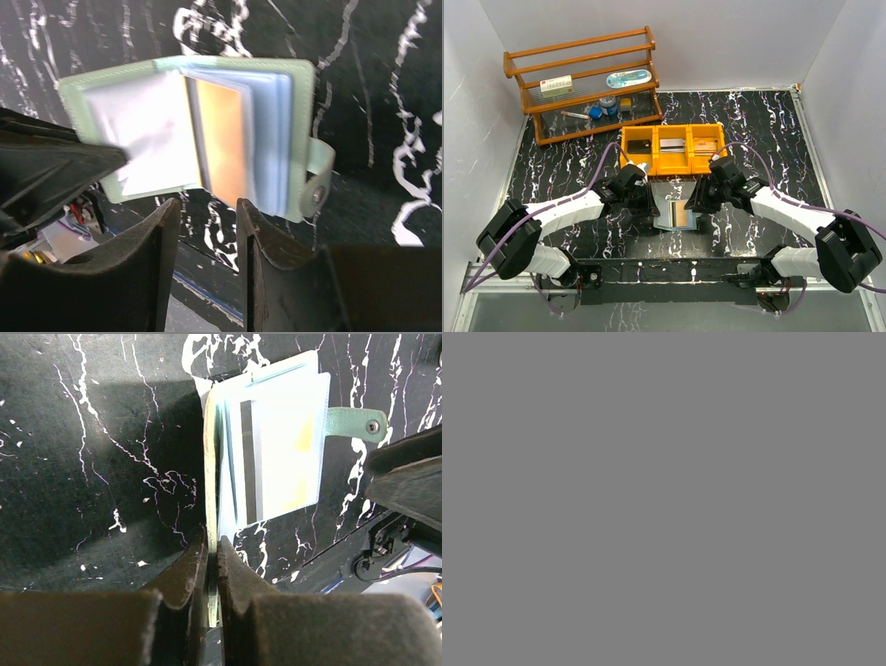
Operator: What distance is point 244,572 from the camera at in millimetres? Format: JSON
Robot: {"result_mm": 92}
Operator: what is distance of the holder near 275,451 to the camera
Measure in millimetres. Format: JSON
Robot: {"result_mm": 184}
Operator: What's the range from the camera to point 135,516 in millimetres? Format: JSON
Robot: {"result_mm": 168}
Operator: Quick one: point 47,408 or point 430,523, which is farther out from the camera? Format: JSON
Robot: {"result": "point 430,523"}
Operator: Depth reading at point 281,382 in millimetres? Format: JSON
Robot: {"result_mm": 172}
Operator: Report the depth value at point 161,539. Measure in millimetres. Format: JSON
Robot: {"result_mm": 185}
